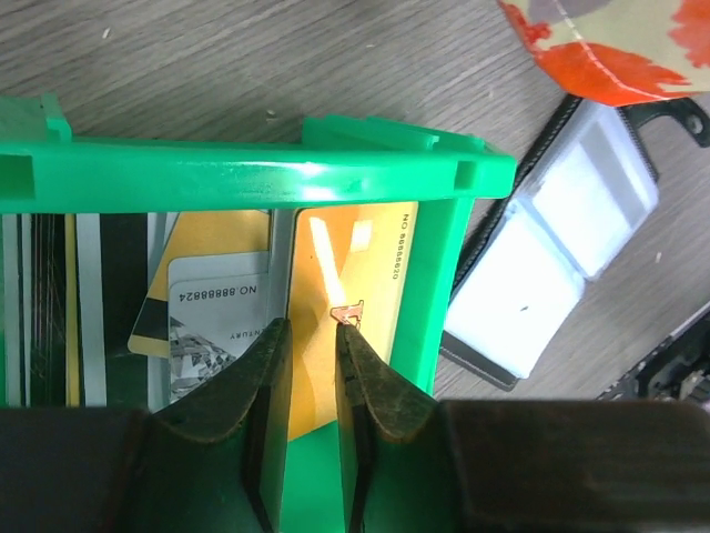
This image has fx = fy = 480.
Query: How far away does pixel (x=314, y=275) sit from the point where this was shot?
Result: about 14.6cm
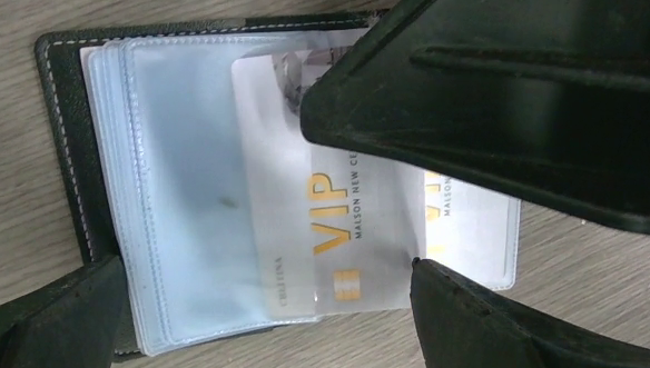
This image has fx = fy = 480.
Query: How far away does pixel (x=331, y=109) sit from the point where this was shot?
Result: about 11.8cm
